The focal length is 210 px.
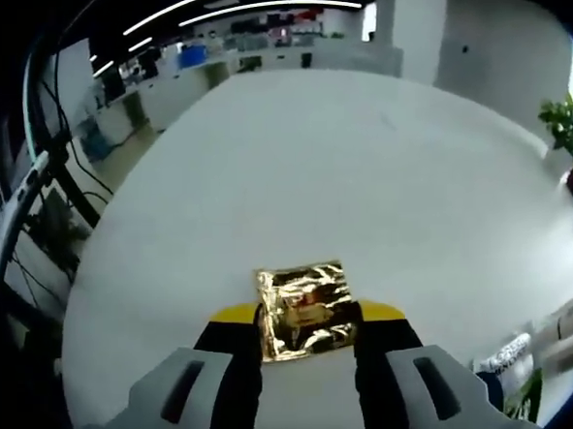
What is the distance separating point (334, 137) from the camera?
0.875 feet

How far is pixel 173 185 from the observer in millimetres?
227

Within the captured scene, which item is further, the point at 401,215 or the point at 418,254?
the point at 401,215

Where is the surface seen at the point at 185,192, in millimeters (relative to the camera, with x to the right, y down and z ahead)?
(-116, -26, 216)

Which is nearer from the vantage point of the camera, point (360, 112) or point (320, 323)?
point (320, 323)

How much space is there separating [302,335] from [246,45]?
126.92 inches

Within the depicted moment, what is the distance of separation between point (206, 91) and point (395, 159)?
2.509 meters

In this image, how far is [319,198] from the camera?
193 mm

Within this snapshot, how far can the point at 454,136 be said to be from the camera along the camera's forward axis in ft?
0.940

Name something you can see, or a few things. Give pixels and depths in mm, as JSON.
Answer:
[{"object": "bare white table", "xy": [340, 171], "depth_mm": 216}, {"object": "crinkled gold foil sachet", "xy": [302, 305], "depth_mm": 123}]

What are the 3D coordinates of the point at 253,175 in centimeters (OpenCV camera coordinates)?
(-3.6, -4.3, 22.2)

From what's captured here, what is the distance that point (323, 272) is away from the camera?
0.449 feet

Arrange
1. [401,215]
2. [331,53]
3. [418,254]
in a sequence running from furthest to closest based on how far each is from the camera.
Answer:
[331,53] > [401,215] > [418,254]

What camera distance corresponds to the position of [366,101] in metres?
0.381

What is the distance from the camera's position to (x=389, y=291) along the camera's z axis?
12.7 cm

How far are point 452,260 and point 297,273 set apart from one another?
0.449 feet

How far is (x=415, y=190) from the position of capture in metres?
0.191

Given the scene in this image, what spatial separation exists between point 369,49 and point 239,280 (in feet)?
3.550
